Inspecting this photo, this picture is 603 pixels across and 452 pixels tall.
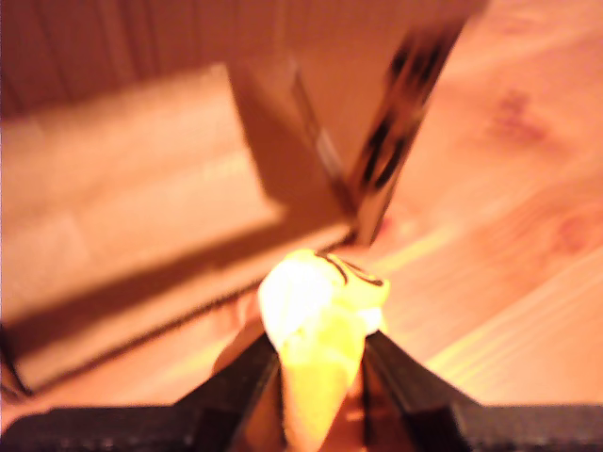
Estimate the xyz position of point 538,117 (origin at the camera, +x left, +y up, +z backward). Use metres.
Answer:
(-0.150, 0.072, -0.275)

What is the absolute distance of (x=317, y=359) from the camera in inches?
3.63

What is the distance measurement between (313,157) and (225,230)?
0.051 m

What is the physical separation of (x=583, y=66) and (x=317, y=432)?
350 mm

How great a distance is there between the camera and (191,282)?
165 millimetres

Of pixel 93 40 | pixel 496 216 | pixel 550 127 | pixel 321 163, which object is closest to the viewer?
pixel 93 40

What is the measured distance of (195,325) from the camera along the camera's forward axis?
0.166 metres

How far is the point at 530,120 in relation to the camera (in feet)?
0.893

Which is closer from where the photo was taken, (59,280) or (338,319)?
(338,319)

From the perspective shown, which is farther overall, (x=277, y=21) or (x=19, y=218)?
(x=19, y=218)

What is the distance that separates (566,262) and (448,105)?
0.390 feet

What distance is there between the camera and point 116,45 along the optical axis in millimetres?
70

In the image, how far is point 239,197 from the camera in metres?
0.175

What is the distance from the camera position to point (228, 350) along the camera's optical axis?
162 millimetres

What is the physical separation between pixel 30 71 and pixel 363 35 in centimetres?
6.6

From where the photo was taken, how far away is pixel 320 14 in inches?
3.35

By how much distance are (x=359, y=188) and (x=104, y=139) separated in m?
0.101

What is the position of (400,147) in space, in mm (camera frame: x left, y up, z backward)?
(-34, 29, -148)

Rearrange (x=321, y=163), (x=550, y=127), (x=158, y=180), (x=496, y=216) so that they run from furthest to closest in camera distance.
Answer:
(x=550, y=127), (x=496, y=216), (x=321, y=163), (x=158, y=180)

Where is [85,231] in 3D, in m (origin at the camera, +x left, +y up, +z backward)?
(0.079, -0.001, -0.155)

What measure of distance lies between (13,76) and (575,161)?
10.96 inches

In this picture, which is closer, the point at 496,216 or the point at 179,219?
the point at 179,219

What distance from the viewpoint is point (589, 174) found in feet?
0.813
